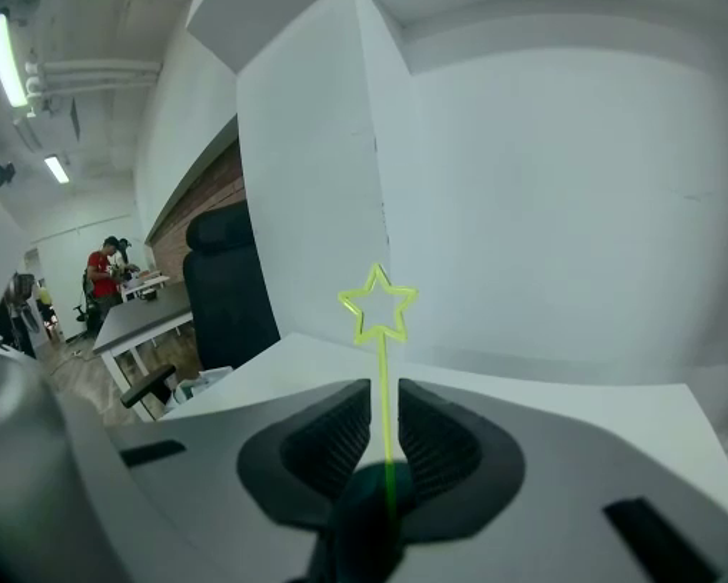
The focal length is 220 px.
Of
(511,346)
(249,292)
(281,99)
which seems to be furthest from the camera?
(249,292)

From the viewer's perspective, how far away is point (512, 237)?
352 mm

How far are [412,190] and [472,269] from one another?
0.681 feet

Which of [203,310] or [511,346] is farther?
[203,310]

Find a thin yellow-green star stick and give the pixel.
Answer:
(382, 369)

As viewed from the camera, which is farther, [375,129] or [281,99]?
[281,99]

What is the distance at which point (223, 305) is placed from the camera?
747 mm

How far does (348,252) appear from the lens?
0.365m

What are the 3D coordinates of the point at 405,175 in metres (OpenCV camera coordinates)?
(0.069, -0.201, 0.336)

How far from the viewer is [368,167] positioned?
0.288m

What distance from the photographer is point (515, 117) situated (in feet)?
0.865

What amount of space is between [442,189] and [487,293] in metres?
0.242

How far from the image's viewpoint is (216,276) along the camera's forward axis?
0.738 m

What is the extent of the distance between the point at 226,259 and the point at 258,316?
0.240 metres

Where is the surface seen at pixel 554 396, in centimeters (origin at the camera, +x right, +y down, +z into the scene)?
(25.7, 15.1, 21.9)

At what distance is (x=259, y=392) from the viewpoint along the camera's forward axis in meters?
0.346

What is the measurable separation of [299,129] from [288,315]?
1.407ft

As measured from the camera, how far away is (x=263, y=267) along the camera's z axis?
55.4cm
